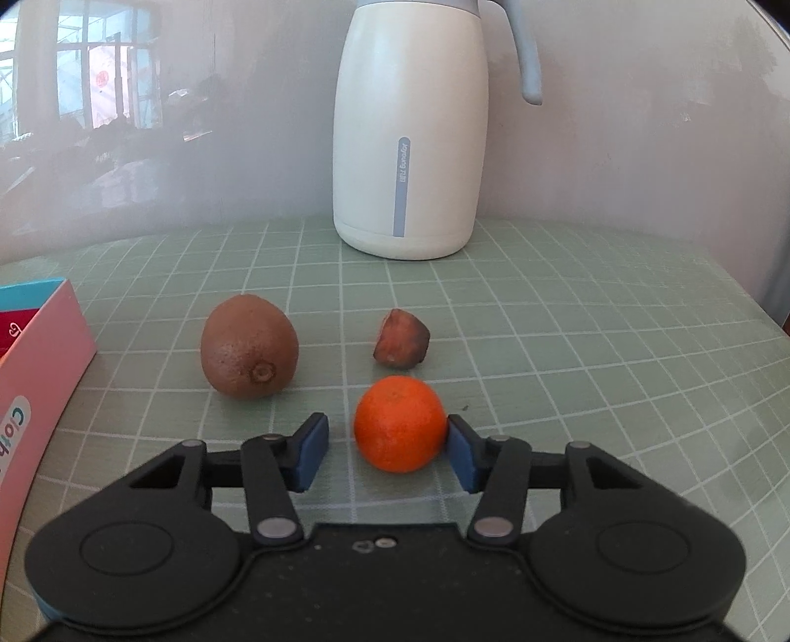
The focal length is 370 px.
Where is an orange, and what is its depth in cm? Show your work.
Pixel: (399, 420)
Edges: (400, 376), (400, 472)
Size in the image = 472 − 376 = 96 px
Real size ≈ 3.8 cm
Depth = focal length × real size / size in the image = 370 × 3.8 / 96 = 14.6 cm
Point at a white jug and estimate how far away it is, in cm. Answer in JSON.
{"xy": [413, 81], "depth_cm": 20.9}
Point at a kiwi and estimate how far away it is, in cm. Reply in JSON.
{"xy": [248, 341], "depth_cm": 15.1}
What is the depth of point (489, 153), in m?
0.353
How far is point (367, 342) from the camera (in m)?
0.214
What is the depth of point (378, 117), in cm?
22.7
